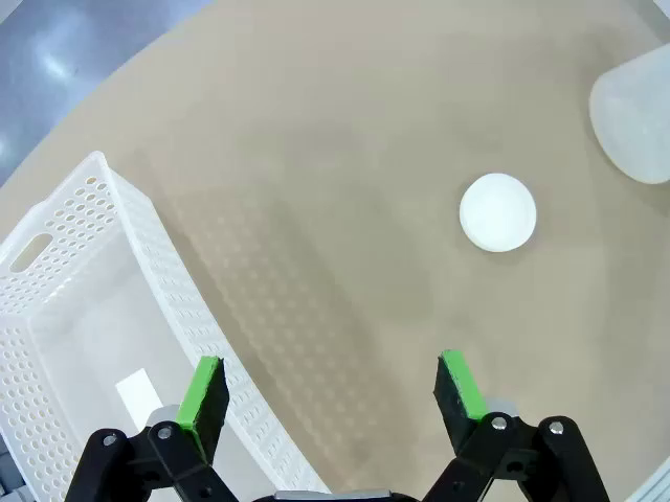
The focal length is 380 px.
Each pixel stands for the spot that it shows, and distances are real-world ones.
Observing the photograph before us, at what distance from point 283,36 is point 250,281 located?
20.8cm

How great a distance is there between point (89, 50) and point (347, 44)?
4.760 ft

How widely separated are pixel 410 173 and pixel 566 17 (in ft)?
0.801

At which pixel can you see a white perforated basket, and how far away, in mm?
(89, 283), 273 mm

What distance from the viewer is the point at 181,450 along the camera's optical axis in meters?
0.091

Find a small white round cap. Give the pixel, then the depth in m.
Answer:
(499, 212), 0.240 m

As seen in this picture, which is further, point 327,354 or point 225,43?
point 225,43

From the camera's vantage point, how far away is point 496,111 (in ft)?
0.844

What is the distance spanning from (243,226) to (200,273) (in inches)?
1.85

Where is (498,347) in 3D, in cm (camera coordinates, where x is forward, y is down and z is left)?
(23.7, 6.1, -11.2)

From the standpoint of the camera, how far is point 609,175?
242mm

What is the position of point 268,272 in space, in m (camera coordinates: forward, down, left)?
(0.259, 0.010, 0.045)

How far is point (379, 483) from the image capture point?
0.764ft

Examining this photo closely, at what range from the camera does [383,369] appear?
243 mm

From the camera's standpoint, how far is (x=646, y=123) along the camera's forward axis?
0.790 feet

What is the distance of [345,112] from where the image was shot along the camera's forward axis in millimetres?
268

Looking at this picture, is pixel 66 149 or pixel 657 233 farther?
pixel 66 149

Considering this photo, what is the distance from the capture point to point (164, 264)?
231 millimetres

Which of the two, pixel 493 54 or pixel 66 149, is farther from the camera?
pixel 66 149
